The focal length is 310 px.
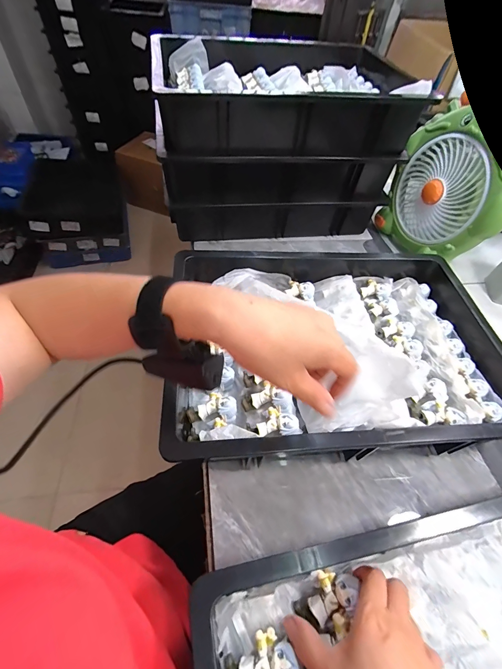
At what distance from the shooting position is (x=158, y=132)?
0.554m

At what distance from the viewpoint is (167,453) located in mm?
291

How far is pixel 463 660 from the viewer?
0.883 feet

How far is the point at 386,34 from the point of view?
0.831 metres

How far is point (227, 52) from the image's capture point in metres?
0.639

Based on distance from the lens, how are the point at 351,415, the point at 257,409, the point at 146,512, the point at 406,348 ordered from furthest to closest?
the point at 146,512
the point at 406,348
the point at 257,409
the point at 351,415

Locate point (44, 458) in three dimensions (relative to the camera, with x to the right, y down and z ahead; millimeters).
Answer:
(-820, 491, 1227)

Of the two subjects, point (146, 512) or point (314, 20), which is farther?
point (314, 20)

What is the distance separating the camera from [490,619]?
28.7 cm

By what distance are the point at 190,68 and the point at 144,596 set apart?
0.802 m

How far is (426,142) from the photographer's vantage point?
556 millimetres

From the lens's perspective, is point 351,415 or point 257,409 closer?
point 351,415

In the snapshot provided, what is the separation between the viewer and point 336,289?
1.629ft

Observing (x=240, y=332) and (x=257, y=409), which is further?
(x=257, y=409)

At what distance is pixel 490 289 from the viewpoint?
0.592 metres

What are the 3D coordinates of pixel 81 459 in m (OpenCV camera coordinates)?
(-0.684, 0.506, 1.249)

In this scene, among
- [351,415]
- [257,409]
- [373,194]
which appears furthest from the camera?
[373,194]

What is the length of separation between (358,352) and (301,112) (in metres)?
0.351

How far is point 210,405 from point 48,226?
230.9 cm

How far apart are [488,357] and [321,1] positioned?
5.997 ft

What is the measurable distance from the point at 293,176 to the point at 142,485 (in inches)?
22.98

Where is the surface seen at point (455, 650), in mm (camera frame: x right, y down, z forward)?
(179, 278, 271)

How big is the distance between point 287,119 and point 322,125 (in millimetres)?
54
